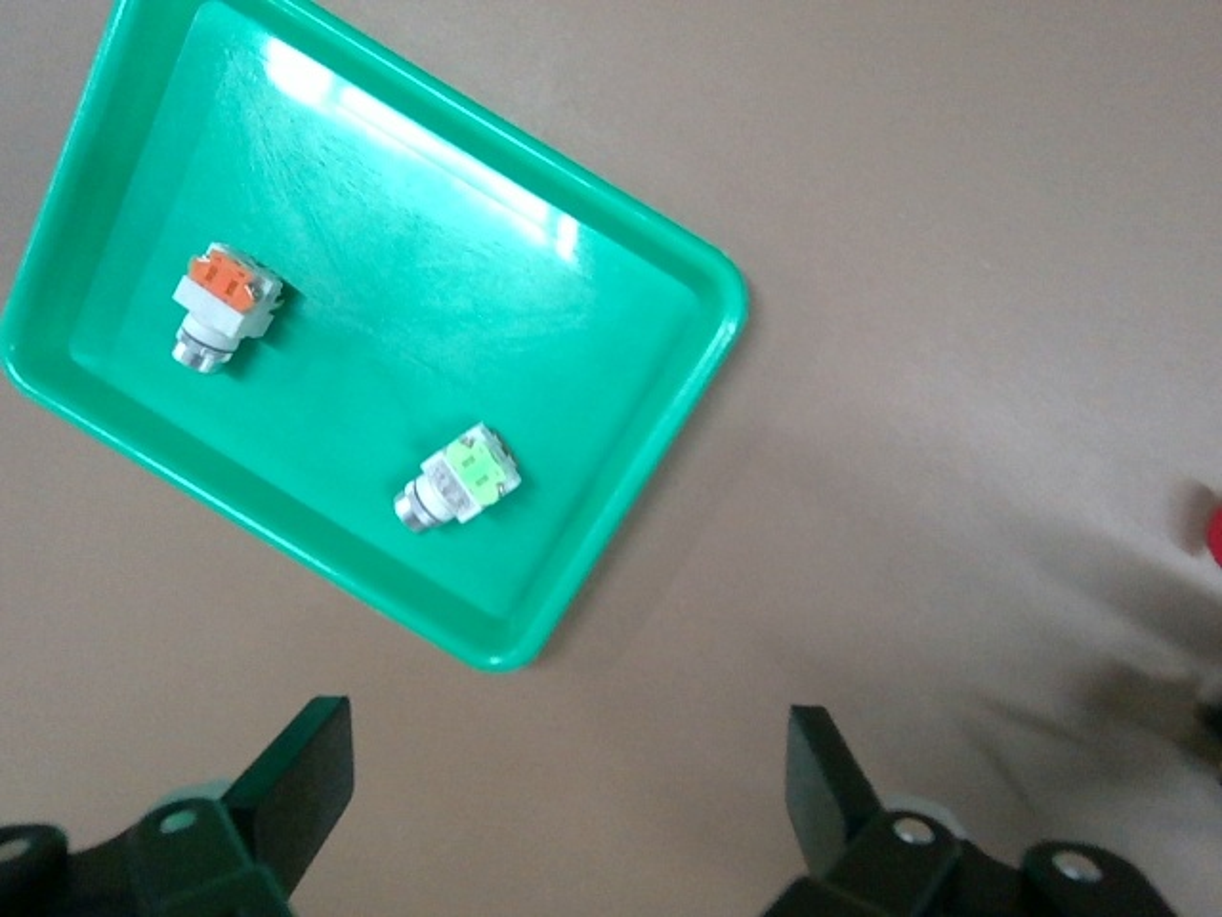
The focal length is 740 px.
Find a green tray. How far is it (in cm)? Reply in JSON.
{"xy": [478, 281], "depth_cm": 38.5}
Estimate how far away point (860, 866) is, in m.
0.096
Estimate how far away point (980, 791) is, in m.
0.419
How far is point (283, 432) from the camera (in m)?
0.413
